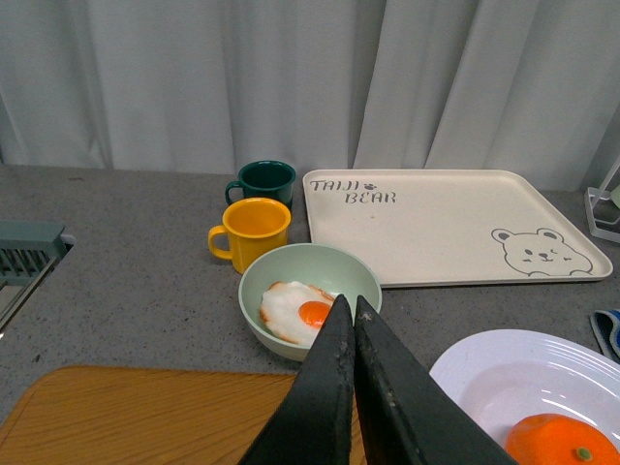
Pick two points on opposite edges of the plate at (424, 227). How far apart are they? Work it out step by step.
Physical size ≈ 38.4 cm
Edge pixels: (310, 228), (576, 228)
Size in the image = 576 − 310 = 266 px
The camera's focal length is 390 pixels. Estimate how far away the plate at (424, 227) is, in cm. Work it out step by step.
Distance from the camera = focal length × physical size ÷ size in the image = 390 × 38.4 ÷ 266 = 56.3 cm
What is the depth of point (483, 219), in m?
0.569
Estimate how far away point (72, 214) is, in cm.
54.5
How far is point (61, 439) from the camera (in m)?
0.287
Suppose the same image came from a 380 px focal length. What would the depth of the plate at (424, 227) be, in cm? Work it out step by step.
Distance from the camera = focal length × physical size ÷ size in the image = 380 × 38.4 ÷ 266 = 54.9 cm
